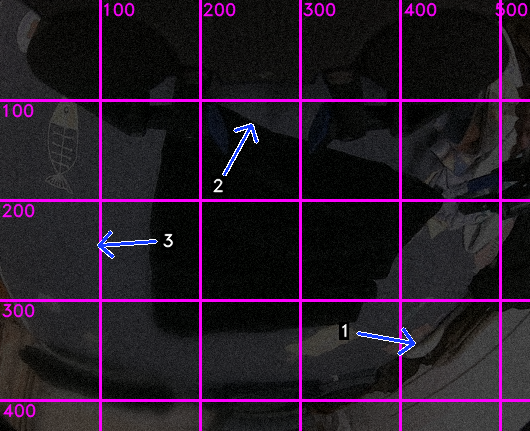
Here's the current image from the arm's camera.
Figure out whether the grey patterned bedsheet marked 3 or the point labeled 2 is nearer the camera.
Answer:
The point labeled 2
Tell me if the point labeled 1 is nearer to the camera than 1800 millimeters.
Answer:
Yes
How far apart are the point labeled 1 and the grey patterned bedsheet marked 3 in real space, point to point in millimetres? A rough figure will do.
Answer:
1295 millimeters
